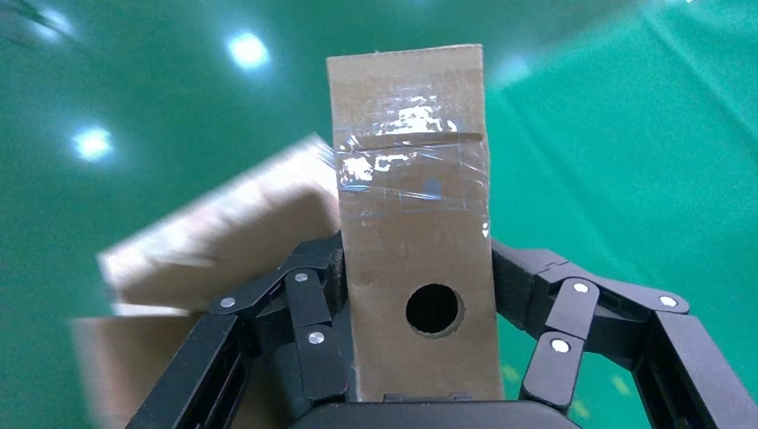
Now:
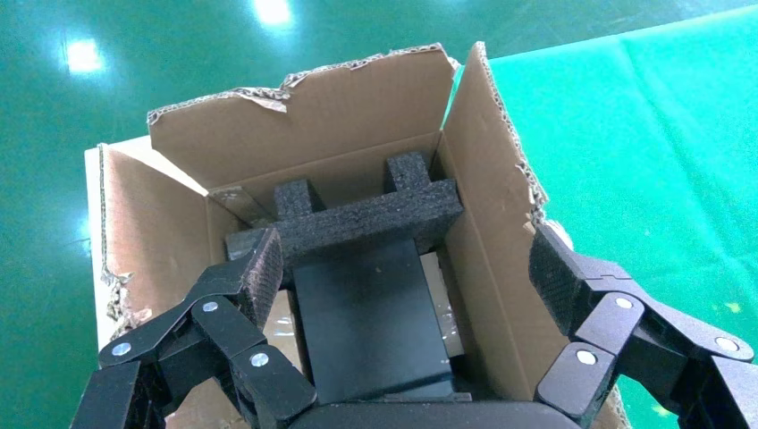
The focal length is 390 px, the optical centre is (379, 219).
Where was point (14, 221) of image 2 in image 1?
[19, 351]
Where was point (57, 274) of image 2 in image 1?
[62, 387]
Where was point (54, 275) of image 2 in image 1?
[60, 388]
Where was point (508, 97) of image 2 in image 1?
hidden
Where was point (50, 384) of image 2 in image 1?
out of view
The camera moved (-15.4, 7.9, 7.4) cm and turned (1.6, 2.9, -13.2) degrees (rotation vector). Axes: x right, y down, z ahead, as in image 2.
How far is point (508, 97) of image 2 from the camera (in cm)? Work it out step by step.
In image 1: hidden, so can't triangulate
Depth by eye ≈ 49.2 cm
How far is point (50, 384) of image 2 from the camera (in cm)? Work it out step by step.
In image 1: out of view, so can't triangulate
Depth by eye ≈ 44.0 cm
